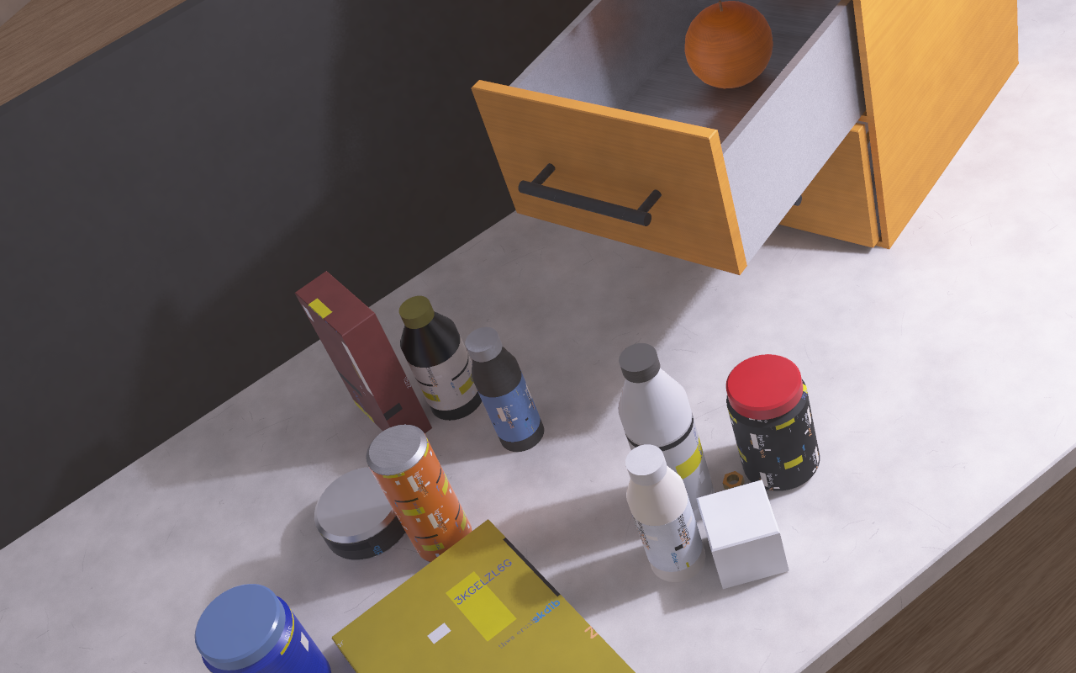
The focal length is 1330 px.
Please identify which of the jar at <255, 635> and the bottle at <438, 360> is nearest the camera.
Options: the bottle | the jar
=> the jar
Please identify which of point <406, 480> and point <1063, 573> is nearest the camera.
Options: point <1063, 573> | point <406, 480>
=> point <406, 480>
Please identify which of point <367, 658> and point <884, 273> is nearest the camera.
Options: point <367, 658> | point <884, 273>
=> point <367, 658>
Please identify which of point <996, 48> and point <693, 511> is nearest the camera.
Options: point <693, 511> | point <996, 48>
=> point <693, 511>
